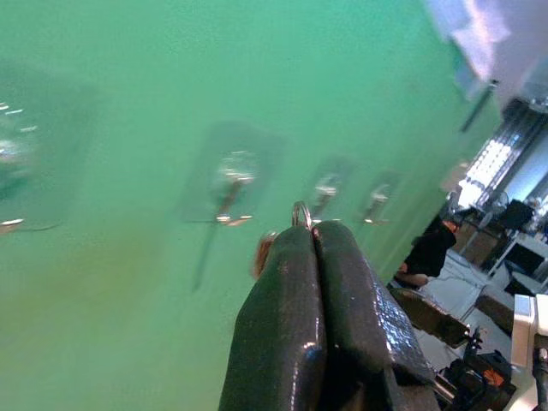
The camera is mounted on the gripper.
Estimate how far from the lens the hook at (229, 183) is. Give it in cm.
Depth: 19.6 cm.
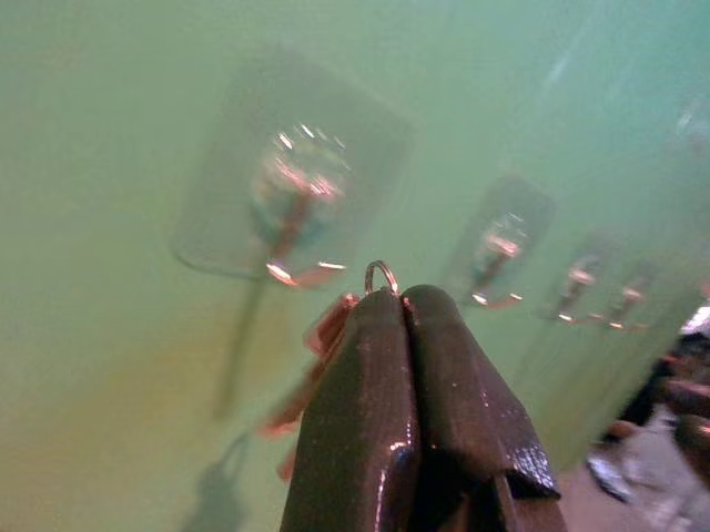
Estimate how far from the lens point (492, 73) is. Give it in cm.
Depth: 15.1 cm.
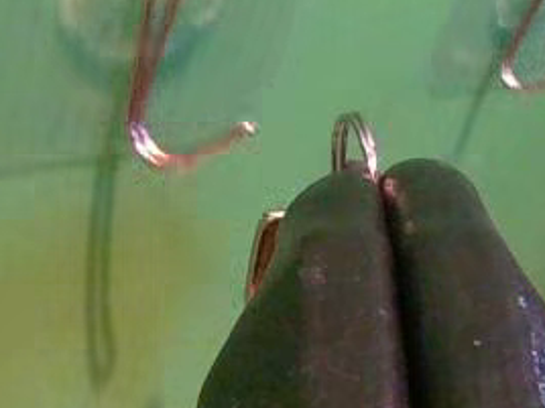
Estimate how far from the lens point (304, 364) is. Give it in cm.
Depth: 6.4 cm.
